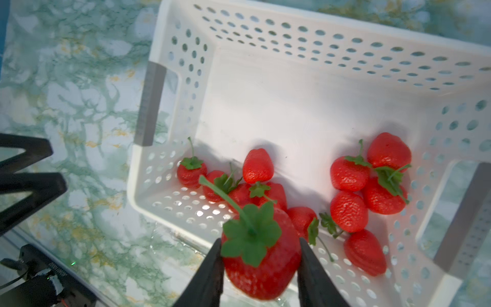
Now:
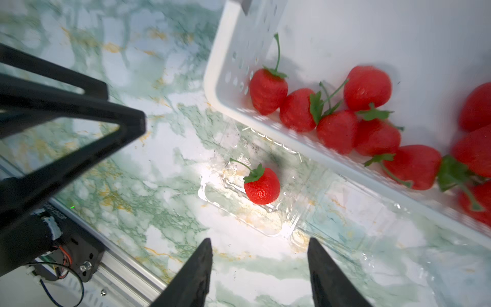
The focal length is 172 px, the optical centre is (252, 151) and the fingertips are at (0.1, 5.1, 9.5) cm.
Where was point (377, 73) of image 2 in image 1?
[258, 159]
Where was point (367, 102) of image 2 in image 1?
[255, 181]
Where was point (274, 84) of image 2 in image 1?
[192, 172]
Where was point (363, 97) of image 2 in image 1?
[252, 178]
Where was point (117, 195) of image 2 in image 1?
[102, 254]
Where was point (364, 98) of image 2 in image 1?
[252, 178]
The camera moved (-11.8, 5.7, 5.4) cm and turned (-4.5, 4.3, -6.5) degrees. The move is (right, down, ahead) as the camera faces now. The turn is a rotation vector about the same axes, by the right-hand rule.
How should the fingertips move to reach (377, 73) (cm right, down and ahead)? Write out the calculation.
Same point in image 1: (258, 159)
Lens distortion: small
With the camera's turn undone = (258, 159) rotated by (4.5, -4.3, 6.5) degrees = (245, 145)
Shift in x = 245 − 377 = -132 px
Pixels from centre = 245 − 252 = -7 px
Depth = (focal length × move right − pixels from centre × move ahead) ÷ shift = (172 × (-11.8) − (-7) × 5.4) ÷ (-132) = (-2029.6 − (-37.8)) ÷ (-132) = -1991.8 ÷ (-132) = 15.1 cm
Right of the camera ≈ 10.9 cm
Down from the camera ≈ -6.4 cm
Offset = (right, down, depth) − fingertips = (10.9, -6.4, 15.1) − (0.1, 5.1, 9.5) = (10.8, -11.5, 5.6) cm
If I closed now, would that point be between the fingertips? no
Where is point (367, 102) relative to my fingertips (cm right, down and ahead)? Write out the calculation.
Same point in image 1: (255, 181)
Lens distortion: small
With the camera's turn undone = (255, 181) rotated by (4.5, -4.3, 6.5) degrees = (240, 167)
Shift in x = 240 − 367 = -127 px
Pixels from centre = 240 − 252 = -12 px
Depth = (focal length × move right − pixels from centre × move ahead) ÷ shift = (172 × (-11.8) − (-12) × 5.4) ÷ (-127) = (-2029.6 − (-64.8)) ÷ (-127) = -1964.8 ÷ (-127) = 15.5 cm
Right of the camera ≈ 10.3 cm
Down from the camera ≈ -4.1 cm
Offset = (right, down, depth) − fingertips = (10.3, -4.1, 15.5) − (0.1, 5.1, 9.5) = (10.2, -9.2, 6.0) cm
If I closed now, would that point be between the fingertips? no
